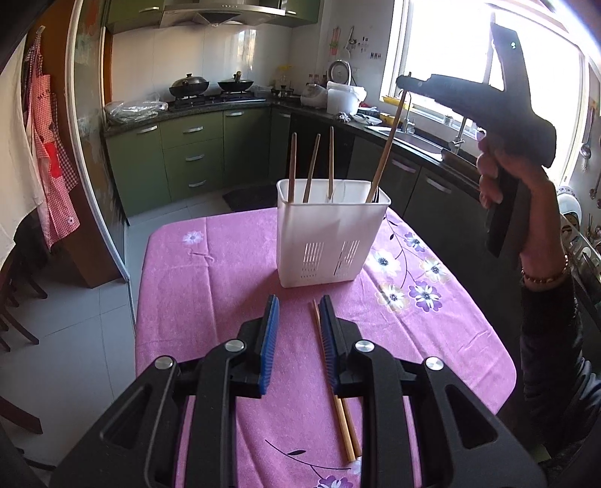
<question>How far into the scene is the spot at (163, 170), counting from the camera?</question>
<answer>Around 1.42 metres.</answer>
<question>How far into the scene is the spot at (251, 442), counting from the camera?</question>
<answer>Around 0.19 metres.</answer>
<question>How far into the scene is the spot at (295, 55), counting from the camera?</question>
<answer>Around 1.72 metres.</answer>
